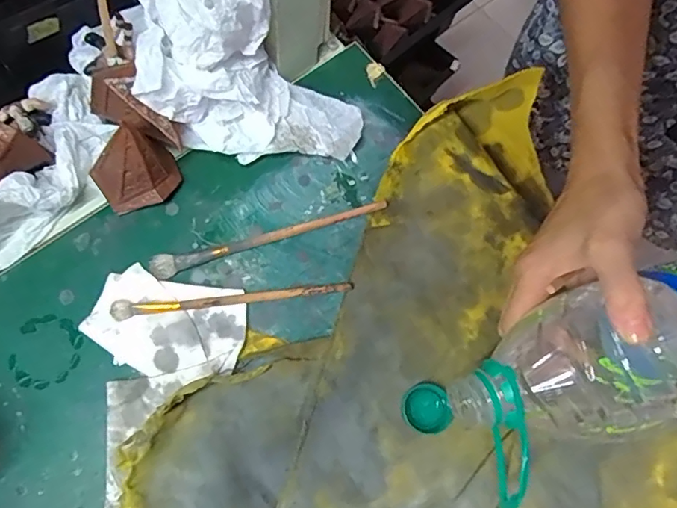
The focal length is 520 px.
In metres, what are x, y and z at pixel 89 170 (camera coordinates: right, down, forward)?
(-0.195, -0.065, 0.391)

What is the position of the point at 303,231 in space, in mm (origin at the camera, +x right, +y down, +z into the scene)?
(-27, -17, 395)

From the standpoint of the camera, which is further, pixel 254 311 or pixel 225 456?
pixel 254 311

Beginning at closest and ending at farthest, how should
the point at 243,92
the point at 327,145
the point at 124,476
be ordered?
1. the point at 124,476
2. the point at 243,92
3. the point at 327,145

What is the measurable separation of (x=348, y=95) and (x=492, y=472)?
0.30m

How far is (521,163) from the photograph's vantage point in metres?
0.49

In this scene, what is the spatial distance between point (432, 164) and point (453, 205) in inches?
1.45

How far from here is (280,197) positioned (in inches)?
15.91

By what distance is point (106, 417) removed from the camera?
0.34m

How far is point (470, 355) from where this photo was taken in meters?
0.38

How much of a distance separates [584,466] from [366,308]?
170 millimetres

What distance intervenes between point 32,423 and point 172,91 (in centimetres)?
24.9

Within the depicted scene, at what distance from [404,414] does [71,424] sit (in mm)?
229

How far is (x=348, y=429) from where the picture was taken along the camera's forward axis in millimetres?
351

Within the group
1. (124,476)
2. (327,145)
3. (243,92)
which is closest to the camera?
(124,476)

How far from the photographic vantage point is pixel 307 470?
0.34 meters

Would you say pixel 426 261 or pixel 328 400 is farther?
pixel 426 261

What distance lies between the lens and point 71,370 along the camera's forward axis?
353 millimetres

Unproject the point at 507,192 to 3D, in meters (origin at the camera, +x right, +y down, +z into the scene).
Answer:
(0.131, -0.048, 0.418)

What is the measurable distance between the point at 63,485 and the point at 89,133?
0.26 m

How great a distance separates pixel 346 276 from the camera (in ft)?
1.28

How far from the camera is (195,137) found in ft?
1.30

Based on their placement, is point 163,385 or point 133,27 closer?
point 163,385
